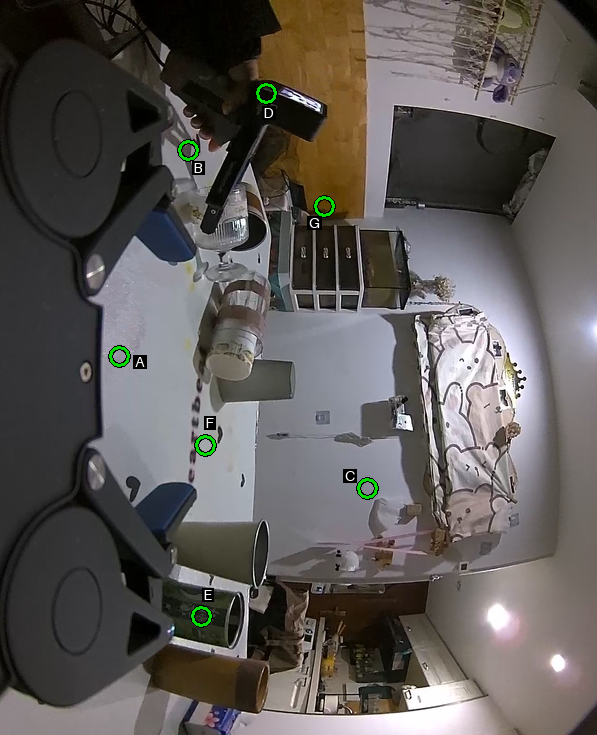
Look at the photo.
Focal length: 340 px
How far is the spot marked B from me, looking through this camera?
About 38.0 cm from the camera.
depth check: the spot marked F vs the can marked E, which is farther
The spot marked F, it's more distant.
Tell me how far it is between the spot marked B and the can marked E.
Approximately 56.8 cm.
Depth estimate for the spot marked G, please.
It's roughly 156.3 cm from the lens.
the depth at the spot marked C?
127.0 cm, roughly.
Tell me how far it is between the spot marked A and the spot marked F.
Close to 23.8 cm.
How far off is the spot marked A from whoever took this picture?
Approximately 27.8 cm.
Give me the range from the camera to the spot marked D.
Maybe 23.0 cm.
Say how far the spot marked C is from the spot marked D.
Straight line: 130.2 cm.
